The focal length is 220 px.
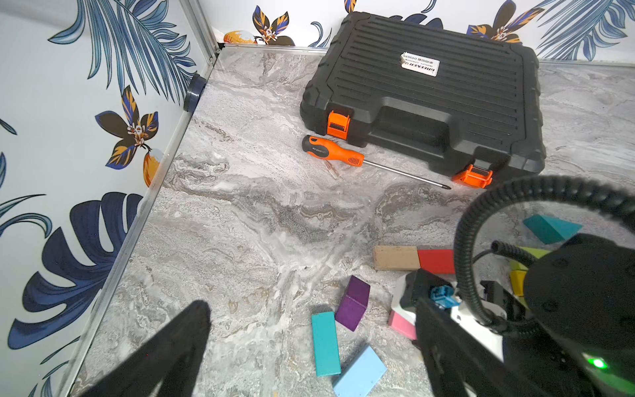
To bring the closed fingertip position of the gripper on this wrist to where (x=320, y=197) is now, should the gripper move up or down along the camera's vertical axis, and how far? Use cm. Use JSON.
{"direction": "up", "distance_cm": 3.6}

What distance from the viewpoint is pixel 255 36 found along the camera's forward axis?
0.571 m

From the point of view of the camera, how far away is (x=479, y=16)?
1.588 feet

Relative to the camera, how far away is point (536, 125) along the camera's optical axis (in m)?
0.322

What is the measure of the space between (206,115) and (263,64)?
0.181 meters

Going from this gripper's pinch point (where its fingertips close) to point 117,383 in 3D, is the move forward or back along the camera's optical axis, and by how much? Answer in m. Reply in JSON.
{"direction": "back", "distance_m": 0.038}

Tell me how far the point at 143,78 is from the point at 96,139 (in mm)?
134

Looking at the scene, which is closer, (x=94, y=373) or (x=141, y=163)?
(x=94, y=373)

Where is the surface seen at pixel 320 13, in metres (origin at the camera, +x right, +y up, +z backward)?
(0.018, 0.378, -0.515)

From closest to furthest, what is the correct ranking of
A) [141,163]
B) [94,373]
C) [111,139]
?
[94,373] < [111,139] < [141,163]

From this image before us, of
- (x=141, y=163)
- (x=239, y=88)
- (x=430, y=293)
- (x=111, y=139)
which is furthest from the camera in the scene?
(x=239, y=88)

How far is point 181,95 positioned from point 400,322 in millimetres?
578

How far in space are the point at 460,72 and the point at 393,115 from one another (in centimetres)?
14.0

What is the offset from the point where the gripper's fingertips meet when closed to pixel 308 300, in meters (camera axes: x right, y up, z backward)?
(-0.007, -0.094, -0.210)

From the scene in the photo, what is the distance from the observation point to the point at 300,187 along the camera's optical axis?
379mm

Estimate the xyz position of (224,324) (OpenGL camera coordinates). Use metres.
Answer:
(-0.117, -0.170, -0.295)

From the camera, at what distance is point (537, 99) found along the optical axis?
13.82 inches

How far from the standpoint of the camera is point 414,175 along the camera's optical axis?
383 mm

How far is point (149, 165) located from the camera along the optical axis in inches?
16.78

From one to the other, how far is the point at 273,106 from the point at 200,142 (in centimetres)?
15.8

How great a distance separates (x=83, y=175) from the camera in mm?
309

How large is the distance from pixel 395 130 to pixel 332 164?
0.118m

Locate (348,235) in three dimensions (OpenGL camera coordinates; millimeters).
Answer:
(55, -68, -342)

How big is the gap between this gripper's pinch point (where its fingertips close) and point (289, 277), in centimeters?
23.6

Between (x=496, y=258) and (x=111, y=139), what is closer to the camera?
(x=496, y=258)

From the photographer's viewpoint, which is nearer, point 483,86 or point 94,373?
point 94,373

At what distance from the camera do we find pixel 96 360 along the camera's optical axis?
28.0 cm
